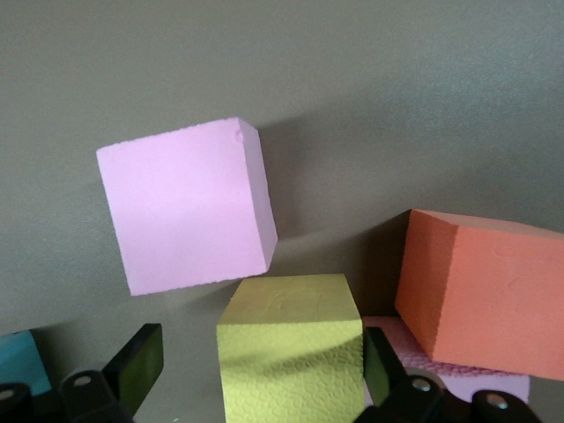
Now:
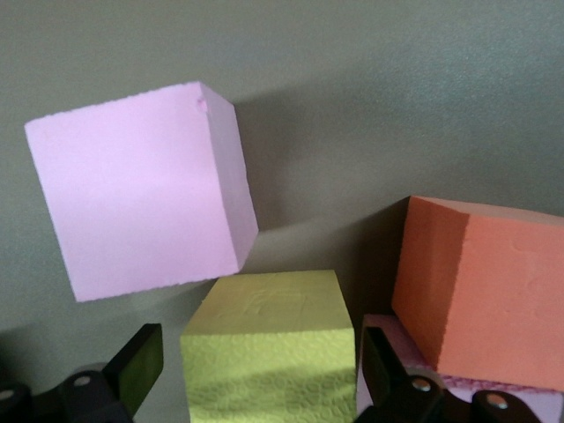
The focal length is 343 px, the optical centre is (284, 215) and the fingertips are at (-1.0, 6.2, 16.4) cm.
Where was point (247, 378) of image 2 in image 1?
[272, 362]
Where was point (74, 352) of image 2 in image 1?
[112, 345]
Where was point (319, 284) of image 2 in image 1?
[331, 285]
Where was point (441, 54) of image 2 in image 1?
[437, 87]
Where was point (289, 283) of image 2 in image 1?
[305, 284]
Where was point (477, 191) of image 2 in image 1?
[470, 205]
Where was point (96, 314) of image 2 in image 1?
[133, 311]
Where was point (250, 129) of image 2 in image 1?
[272, 150]
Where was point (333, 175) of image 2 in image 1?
[343, 191]
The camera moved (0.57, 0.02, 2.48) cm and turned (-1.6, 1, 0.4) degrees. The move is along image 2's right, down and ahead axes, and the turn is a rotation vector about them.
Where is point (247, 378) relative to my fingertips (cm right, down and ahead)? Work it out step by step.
In image 1: (272, 362)
Lens distortion: small
Without the rotation = (272, 362) rotated by (1.6, -1, -0.4) degrees = (267, 351)
Disparity in y = 351 − 378 = -27 px
Pixels from centre = 351 − 215 = 136 px
Depth = (focal length × move down − pixels from centre × move ahead) ÷ disparity = (343 × 0.02 − 136 × 2.48) ÷ (-27) = (6.86 − 337.28) ÷ (-27) = -330.42 ÷ (-27) = 12.2 cm
Right of the camera = (x − centre x) × depth ÷ focal length = (247 − 284) × 12.2 ÷ 343 = -1.3 cm
Down from the camera = (y − centre y) × depth ÷ focal length = (378 − 215) × 12.2 ÷ 343 = 5.8 cm
Offset = (right, down, depth) − fingertips = (-1.3, 5.8, 12.2) − (-1.0, 6.2, 16.4) = (-0.3, -0.4, -4.2) cm
Between the fingers? maybe
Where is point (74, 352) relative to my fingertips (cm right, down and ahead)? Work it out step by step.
In image 1: (112, 345)
Lens distortion: small
Without the rotation = (112, 345) rotated by (1.6, -1, -0.4) degrees = (107, 336)
Disparity in x = 107 − 74 = 33 px
Pixels from centre = 107 − 284 = -177 px
Depth = (focal length × move right − pixels from centre × move ahead) ÷ disparity = (343 × 0.57 − (-177) × 2.48) ÷ 33 = (195.51 − (-438.96)) ÷ 33 = 634.47 ÷ 33 = 19.2 cm
Right of the camera ≈ -11.9 cm
Down from the camera ≈ 7.8 cm
Offset = (right, down, depth) − fingertips = (-11.9, 7.8, 19.2) − (-1.0, 6.2, 16.4) = (-10.9, 1.6, 2.8) cm
Between the fingers? no
